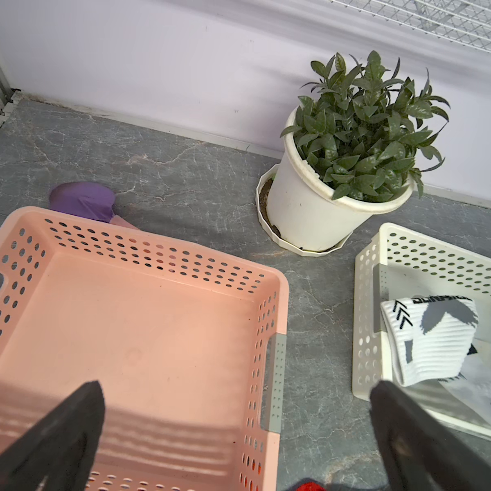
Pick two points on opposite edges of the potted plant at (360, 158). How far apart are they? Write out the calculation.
True span ≈ 16.6 cm
Edge pixels: (285, 127), (422, 184)
Span in pixels = sqrt((422 - 285)^2 + (184 - 127)^2) = 148 px
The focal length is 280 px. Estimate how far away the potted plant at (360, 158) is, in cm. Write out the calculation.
Distance from the camera = focal length * true span / span in pixels = 280 * 16.6 / 148 = 31.4 cm
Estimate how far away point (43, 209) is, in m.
0.292
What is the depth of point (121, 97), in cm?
47.3
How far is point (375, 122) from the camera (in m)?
0.306
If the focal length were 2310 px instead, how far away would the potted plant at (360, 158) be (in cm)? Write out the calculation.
Distance from the camera = focal length * true span / span in pixels = 2310 * 16.6 / 148 = 259.1 cm
